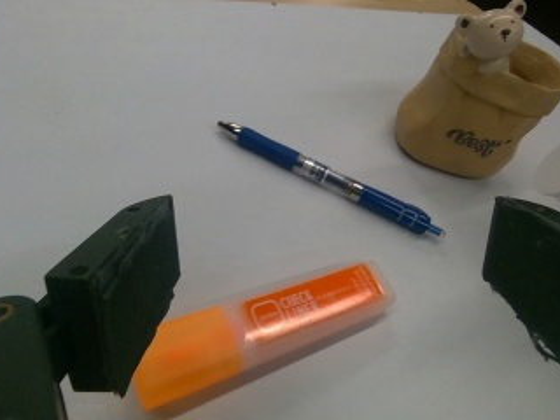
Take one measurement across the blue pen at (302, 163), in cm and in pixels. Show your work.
True size: about 14.8 cm
Endpoints: (220, 122), (442, 233)
Size in pixels = sqrt((442 - 220)^2 + (233 - 122)^2) = 248 px
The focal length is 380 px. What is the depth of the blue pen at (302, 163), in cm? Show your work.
Depth = focal length * true size / size in pixels = 380 * 14.8 / 248 = 22.7 cm
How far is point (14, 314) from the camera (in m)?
0.060
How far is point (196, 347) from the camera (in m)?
0.136
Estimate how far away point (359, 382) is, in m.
0.161
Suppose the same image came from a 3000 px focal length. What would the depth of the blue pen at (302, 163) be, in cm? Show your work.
Depth = focal length * true size / size in pixels = 3000 * 14.8 / 248 = 179.0 cm
